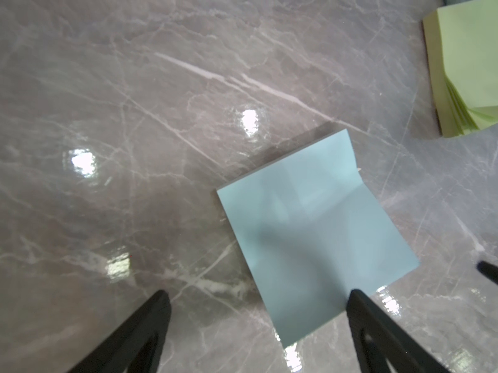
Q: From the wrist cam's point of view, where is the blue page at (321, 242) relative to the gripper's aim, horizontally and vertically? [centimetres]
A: Centering the claw on the blue page at (321, 242) means moving it 3.1 centimetres to the right and 1.5 centimetres up.
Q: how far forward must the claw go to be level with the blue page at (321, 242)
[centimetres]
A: Ignoring sideways offset, the blue page at (321, 242) is ahead of the fingertips along the gripper's axis by 1.9 centimetres.
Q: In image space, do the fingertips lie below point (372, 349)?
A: No.
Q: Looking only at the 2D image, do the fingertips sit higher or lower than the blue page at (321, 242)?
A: In the 2D image, the fingertips appear lower than the blue page at (321, 242).
